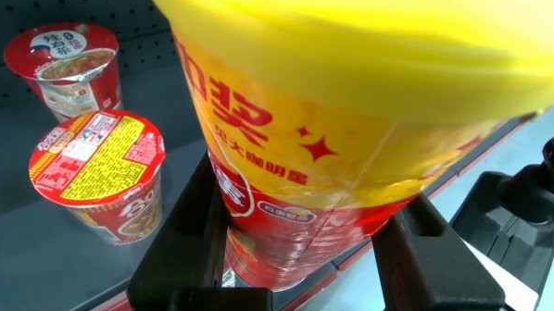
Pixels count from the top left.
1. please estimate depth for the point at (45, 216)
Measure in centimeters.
28.9 centimeters
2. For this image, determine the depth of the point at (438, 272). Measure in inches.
2.8 inches
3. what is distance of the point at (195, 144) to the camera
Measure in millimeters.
380 millimeters
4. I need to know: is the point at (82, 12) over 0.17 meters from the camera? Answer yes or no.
yes
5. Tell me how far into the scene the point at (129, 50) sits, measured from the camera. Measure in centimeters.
41.1 centimeters
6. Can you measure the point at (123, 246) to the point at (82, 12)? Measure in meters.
0.275 meters
